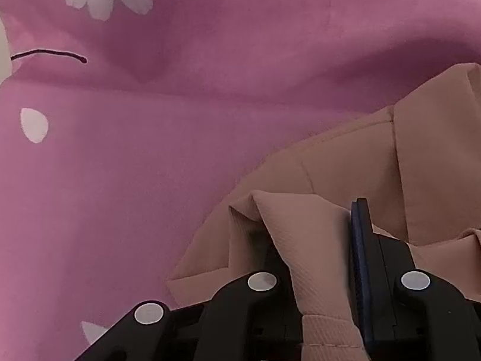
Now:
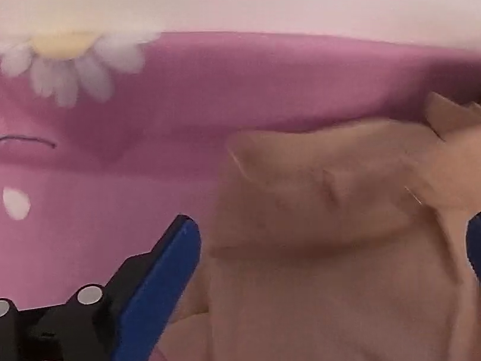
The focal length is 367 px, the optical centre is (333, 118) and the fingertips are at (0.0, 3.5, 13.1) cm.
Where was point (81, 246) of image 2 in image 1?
[106, 173]
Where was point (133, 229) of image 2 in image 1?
[166, 157]
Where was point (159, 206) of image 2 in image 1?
[196, 132]
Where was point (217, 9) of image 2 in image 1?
out of view
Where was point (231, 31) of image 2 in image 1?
out of view
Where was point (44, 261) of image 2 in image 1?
[63, 188]
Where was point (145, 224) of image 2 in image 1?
[181, 153]
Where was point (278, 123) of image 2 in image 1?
[336, 53]
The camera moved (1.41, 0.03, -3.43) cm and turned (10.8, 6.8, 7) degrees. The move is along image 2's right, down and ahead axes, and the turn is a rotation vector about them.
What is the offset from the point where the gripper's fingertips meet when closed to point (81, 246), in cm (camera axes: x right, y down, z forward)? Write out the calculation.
Same point in image 1: (106, 173)
Lens distortion: too large to triangulate
Depth: about 20.4 cm
Right of the camera: about -18.0 cm
Down from the camera: about 9.2 cm
From the fingertips = (right, down, depth) - fingertips = (-18.0, 9.2, 20.4) - (0.0, 3.5, 13.1) = (-18.0, 5.7, 7.3) cm
Between the fingers? no
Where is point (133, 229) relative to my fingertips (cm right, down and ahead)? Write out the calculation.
Same point in image 1: (166, 157)
Lens distortion: too large to triangulate
Depth: about 22.5 cm
Right of the camera: about -14.3 cm
Down from the camera: about 8.0 cm
From the fingertips = (right, down, depth) - fingertips = (-14.3, 8.0, 22.5) - (0.0, 3.5, 13.1) = (-14.3, 4.5, 9.4) cm
Between the fingers? no
